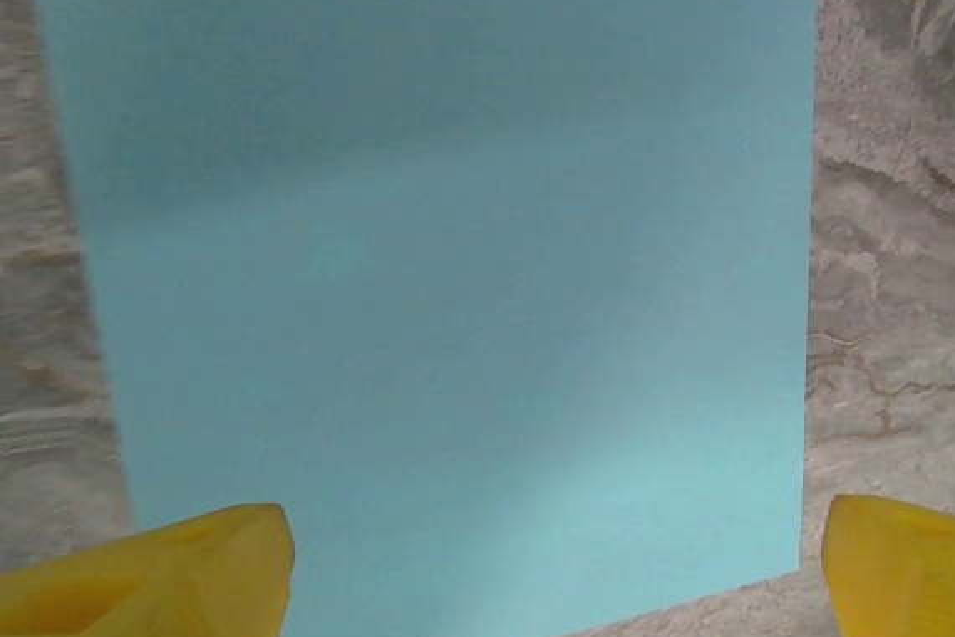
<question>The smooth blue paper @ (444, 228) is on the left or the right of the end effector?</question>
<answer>Left!</answer>
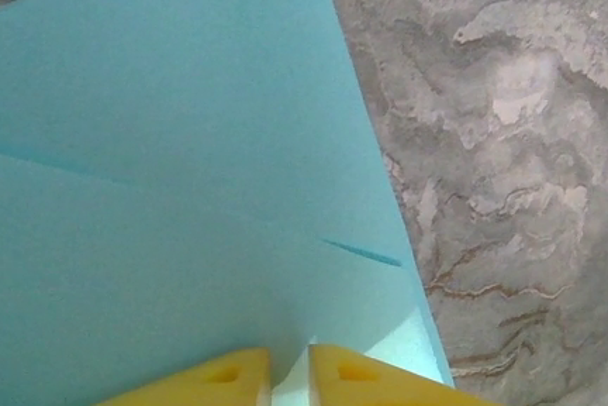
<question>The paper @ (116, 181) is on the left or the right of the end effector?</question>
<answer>Left!</answer>
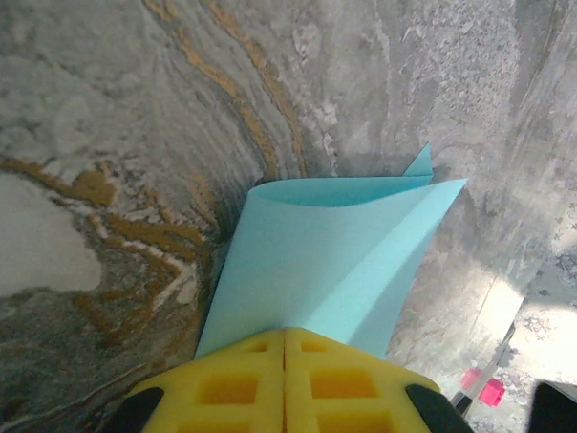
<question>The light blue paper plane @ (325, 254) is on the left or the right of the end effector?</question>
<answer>Right!</answer>
